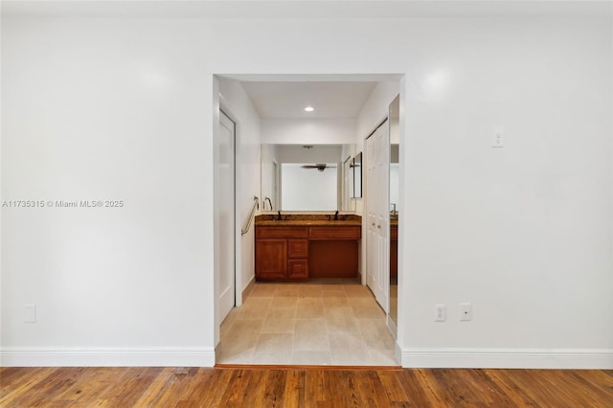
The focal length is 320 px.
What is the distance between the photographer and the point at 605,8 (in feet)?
6.82

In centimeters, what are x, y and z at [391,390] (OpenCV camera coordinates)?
(52, 115, 199)

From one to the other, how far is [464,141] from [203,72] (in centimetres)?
185

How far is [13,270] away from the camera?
7.31 feet

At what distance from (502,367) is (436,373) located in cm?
48

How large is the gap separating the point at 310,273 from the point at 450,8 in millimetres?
3661

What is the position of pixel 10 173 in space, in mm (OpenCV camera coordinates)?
(-2032, -207, 2209)

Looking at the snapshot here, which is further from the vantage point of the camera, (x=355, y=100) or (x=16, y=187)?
(x=355, y=100)

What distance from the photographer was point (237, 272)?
3543 millimetres

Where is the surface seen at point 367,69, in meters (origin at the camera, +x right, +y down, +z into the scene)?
(0.42, -0.93, 2.21)

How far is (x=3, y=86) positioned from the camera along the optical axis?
219 cm

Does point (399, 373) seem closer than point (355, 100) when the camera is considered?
Yes

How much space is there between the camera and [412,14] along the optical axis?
2.15 meters

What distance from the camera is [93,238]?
224 centimetres

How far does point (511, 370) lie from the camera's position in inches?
87.0

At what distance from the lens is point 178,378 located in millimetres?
2102

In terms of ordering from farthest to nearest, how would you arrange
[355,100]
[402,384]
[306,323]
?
1. [355,100]
2. [306,323]
3. [402,384]

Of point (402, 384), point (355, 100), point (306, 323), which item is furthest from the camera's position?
point (355, 100)

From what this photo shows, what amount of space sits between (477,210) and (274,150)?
3357mm

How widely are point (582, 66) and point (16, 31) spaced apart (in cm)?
385

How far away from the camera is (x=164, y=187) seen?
223 centimetres

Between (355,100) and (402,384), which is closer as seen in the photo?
(402,384)

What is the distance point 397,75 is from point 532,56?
90 cm
